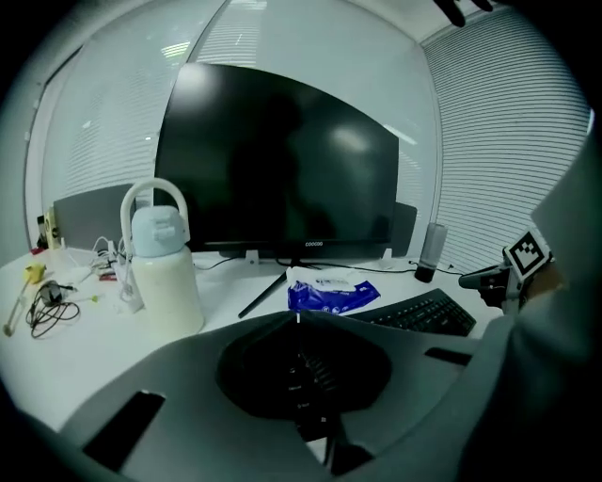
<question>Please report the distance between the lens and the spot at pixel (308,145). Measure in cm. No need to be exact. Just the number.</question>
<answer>25</answer>
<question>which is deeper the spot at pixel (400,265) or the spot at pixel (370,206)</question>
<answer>spot at pixel (400,265)</answer>
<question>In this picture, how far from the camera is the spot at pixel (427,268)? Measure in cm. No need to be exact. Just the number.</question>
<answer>38</answer>
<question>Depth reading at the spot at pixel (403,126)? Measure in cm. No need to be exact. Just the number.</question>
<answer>46</answer>
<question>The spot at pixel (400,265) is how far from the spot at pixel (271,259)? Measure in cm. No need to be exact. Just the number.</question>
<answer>51</answer>
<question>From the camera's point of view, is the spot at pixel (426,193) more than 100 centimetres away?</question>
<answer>no</answer>
